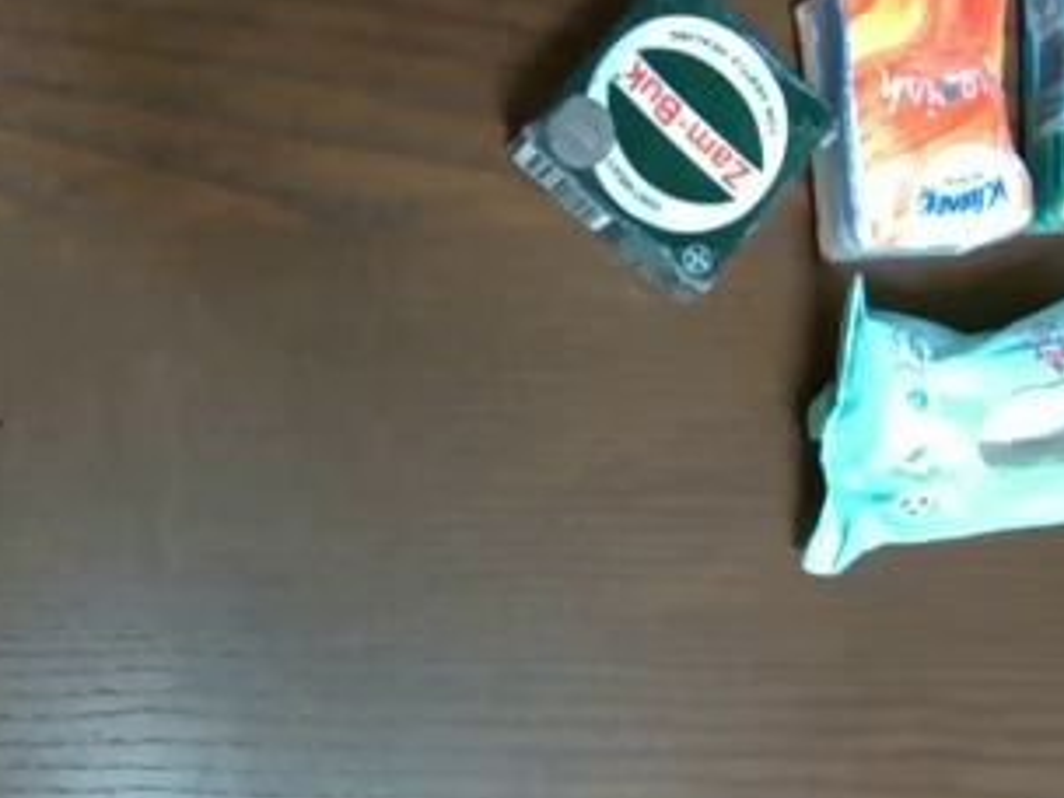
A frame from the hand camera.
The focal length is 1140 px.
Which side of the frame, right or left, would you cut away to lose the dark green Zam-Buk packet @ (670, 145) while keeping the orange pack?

Left

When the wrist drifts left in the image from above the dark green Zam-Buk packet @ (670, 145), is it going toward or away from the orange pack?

Away from

